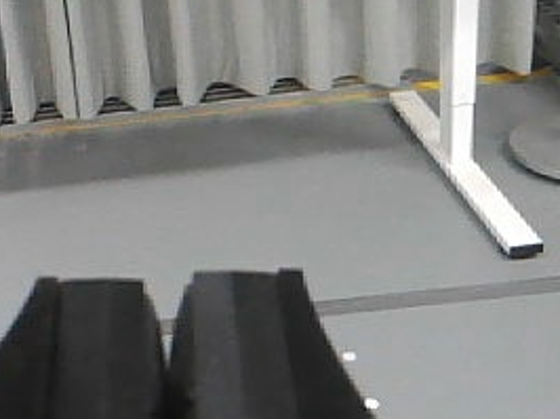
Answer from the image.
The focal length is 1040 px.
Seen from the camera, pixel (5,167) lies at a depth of 222.2 centimeters.
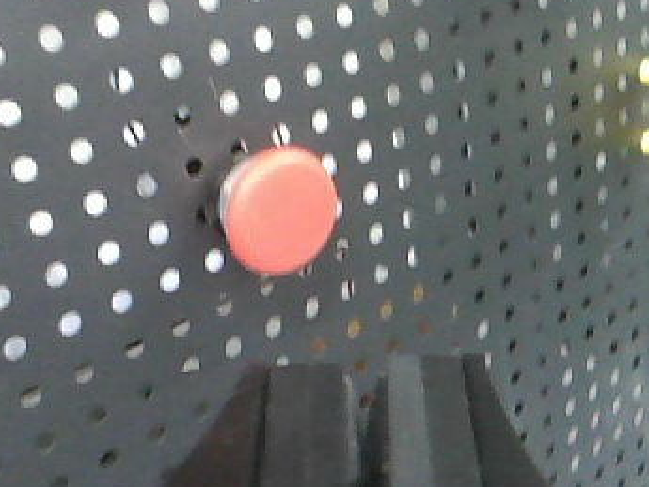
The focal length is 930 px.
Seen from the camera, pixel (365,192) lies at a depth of 33.6 centimeters.
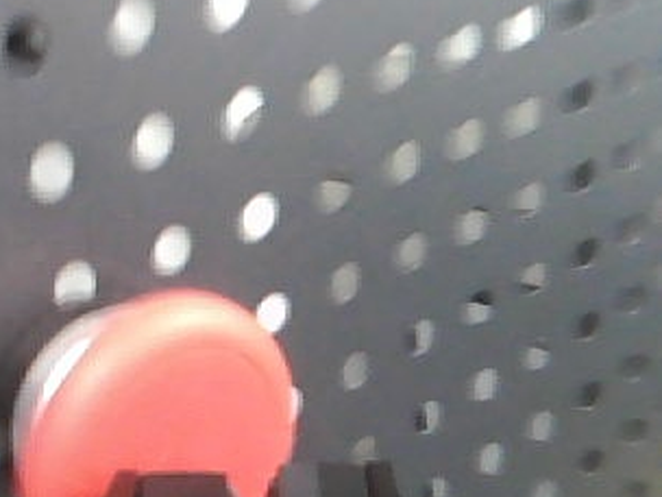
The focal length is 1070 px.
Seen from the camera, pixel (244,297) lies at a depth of 16.8 centimeters.
